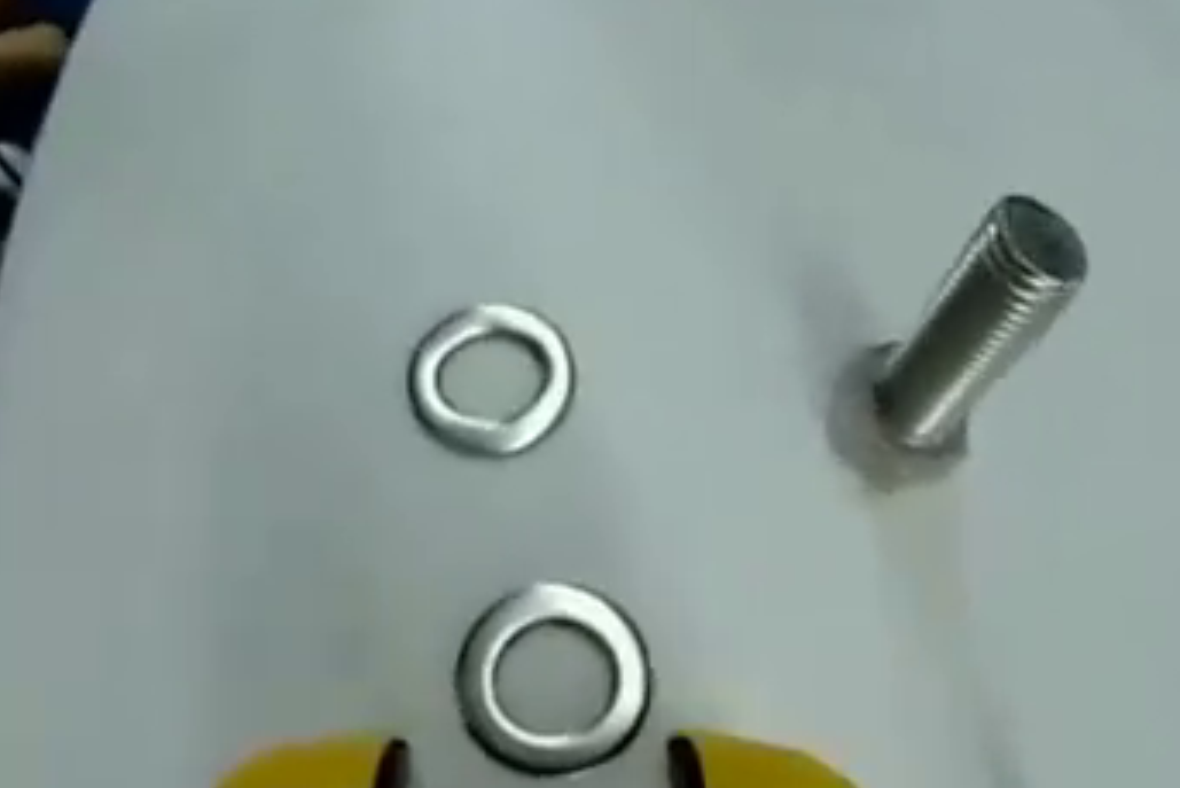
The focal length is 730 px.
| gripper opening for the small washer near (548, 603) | 1.4 inches |
